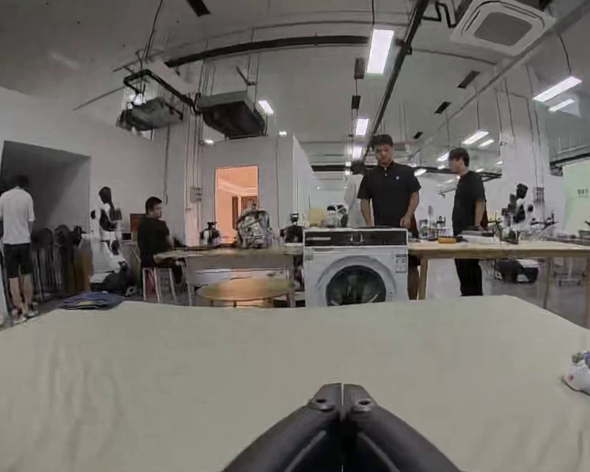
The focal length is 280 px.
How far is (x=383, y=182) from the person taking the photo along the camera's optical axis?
2.420m

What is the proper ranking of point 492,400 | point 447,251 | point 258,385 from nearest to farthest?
point 492,400, point 258,385, point 447,251

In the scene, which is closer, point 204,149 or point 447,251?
point 447,251

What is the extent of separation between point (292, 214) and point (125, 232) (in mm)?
3949

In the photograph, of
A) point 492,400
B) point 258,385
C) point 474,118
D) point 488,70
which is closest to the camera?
point 492,400

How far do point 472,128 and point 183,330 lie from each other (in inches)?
346.87

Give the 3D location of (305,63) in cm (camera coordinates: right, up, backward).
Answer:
(11.5, 454.2, -643.6)

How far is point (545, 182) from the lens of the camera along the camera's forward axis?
15.220 ft

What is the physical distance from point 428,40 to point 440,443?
280.30 inches

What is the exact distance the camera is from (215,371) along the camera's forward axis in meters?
0.560

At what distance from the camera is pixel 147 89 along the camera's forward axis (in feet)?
16.231

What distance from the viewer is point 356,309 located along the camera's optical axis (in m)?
0.968

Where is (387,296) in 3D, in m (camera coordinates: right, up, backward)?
(0.531, -0.349, -1.505)

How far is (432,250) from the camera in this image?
57.77 inches

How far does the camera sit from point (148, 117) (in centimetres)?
531.8

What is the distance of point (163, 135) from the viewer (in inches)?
241.99

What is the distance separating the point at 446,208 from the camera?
24.299 feet

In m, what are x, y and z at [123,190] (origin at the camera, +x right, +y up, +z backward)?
(-3.566, 0.997, -5.100)

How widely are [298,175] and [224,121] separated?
2467mm

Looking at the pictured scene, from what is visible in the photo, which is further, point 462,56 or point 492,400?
point 462,56

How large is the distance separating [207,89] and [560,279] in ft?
27.069

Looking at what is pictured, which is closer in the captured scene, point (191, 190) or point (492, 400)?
point (492, 400)

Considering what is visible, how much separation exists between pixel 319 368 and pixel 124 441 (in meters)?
0.419
